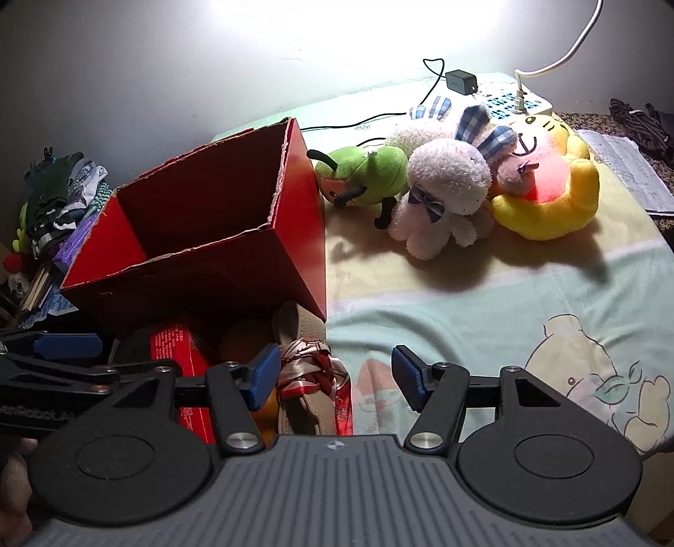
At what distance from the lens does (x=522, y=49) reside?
0.543 meters

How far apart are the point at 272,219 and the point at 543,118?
0.349 metres

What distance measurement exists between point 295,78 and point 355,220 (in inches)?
19.35

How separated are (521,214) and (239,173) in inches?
13.37

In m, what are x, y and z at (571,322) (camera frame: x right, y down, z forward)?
(0.231, 0.049, 0.245)

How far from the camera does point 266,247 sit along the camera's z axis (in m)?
0.220

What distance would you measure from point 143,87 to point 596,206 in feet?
3.090

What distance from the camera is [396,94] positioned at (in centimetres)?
58.1

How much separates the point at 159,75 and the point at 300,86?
1.213 ft

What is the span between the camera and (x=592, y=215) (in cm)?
24.6

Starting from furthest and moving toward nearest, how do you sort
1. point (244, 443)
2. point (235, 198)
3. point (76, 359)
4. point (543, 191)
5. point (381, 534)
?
point (235, 198) > point (543, 191) > point (76, 359) > point (244, 443) > point (381, 534)

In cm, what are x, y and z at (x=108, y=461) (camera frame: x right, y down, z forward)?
(-4.3, 3.6, 3.9)

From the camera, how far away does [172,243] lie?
0.451 m

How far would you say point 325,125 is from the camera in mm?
553

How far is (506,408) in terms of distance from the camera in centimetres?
6.4

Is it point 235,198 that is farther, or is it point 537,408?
point 235,198

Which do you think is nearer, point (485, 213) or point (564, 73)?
point (485, 213)

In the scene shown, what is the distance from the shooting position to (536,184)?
271 mm

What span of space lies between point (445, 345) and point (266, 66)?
0.702 metres

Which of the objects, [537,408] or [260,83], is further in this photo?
[260,83]

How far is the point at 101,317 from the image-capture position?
0.951ft

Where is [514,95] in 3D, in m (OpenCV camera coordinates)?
(0.335, -0.338, 0.456)

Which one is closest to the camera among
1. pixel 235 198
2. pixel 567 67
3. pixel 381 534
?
pixel 381 534
